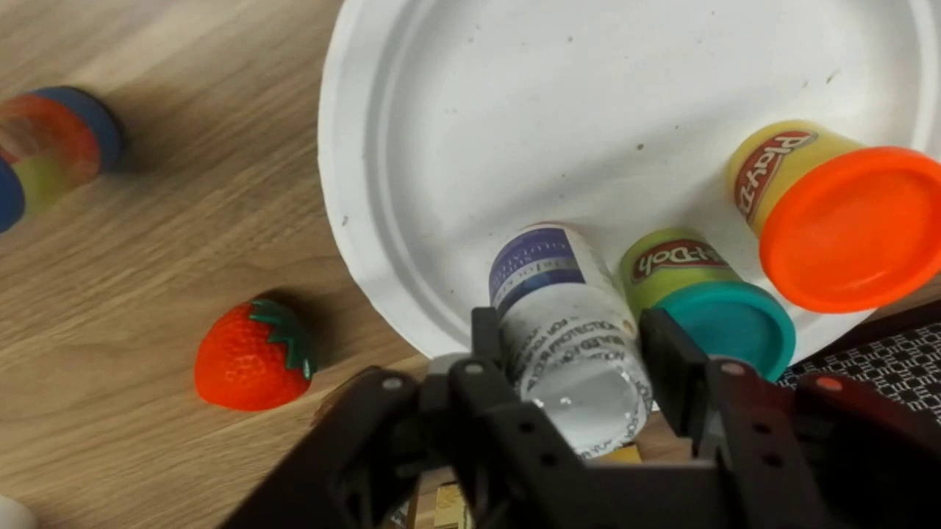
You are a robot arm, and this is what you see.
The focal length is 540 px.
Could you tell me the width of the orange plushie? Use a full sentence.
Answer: The orange plushie is approximately 1.9 inches in width.
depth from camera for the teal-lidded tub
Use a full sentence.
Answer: Along the camera's viewing axis, the teal-lidded tub is 6.8 inches out.
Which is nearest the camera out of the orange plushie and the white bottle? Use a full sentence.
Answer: Between the orange plushie and the white bottle, the one that comes first in depth is the white bottle.
